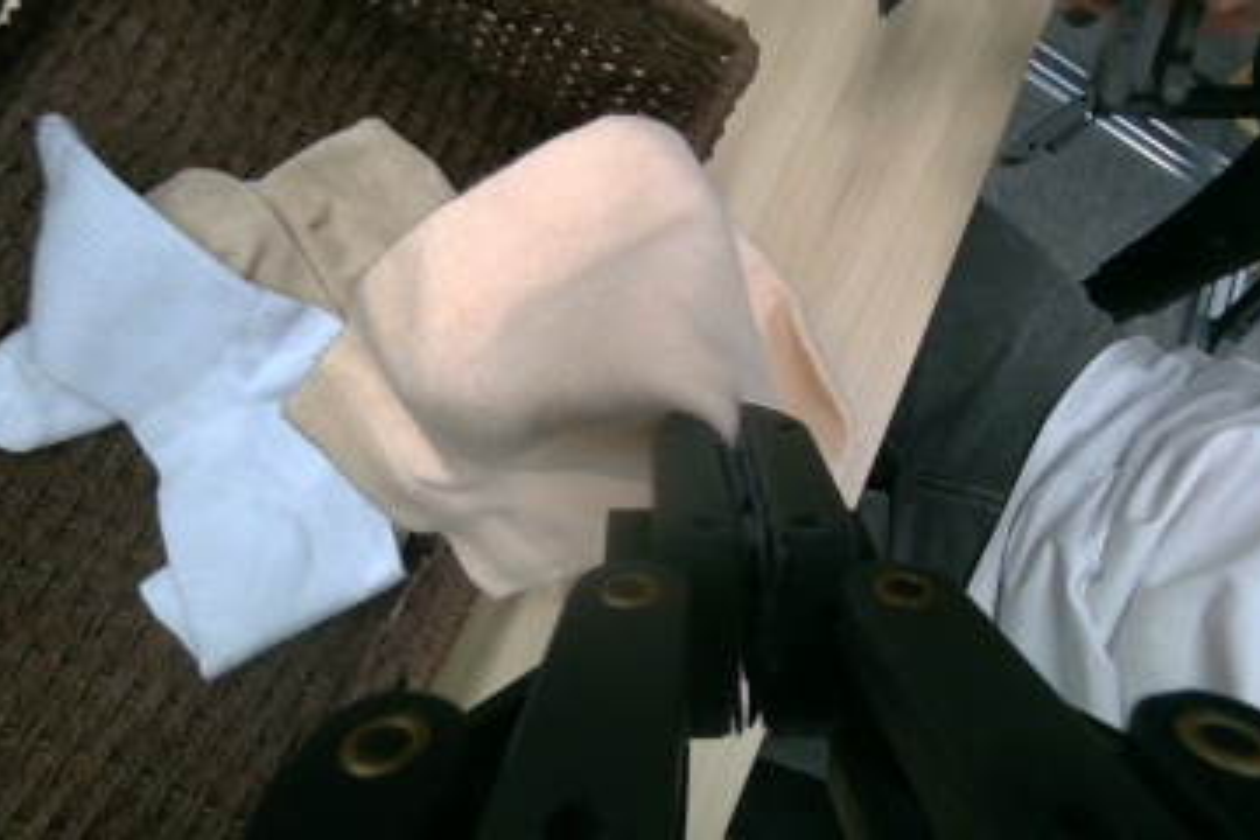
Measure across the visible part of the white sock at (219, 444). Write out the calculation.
True size ~ 16.3 cm
Edges: (36, 253), (365, 597)
Apparent size = sqrt((365 - 36)**2 + (597 - 253)**2) = 476 px
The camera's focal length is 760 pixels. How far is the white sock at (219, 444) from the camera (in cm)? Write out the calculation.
Distance from the camera = focal length * true size / apparent size = 760 * 16.3 / 476 = 26.0 cm
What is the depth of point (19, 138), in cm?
29.1
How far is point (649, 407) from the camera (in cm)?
11.5
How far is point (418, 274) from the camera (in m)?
0.11
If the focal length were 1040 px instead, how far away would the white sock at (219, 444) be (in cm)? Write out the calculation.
Distance from the camera = focal length * true size / apparent size = 1040 * 16.3 / 476 = 35.6 cm
